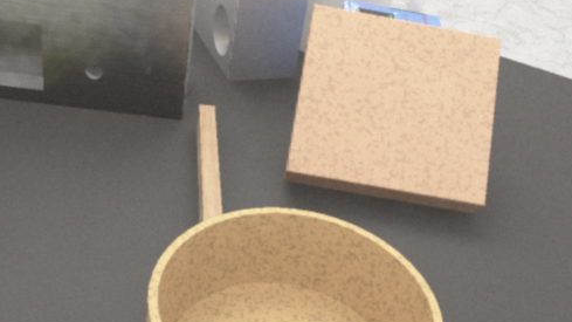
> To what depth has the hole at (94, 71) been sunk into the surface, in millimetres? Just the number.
3
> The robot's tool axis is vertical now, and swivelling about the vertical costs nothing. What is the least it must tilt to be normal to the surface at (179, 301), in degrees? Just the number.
78
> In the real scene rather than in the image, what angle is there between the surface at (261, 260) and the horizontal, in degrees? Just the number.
80
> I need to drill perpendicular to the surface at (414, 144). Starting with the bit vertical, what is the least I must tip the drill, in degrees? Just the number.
42
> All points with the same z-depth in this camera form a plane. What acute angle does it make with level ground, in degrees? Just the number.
57
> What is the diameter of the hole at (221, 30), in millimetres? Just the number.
32
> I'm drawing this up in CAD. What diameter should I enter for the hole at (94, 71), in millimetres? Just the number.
9
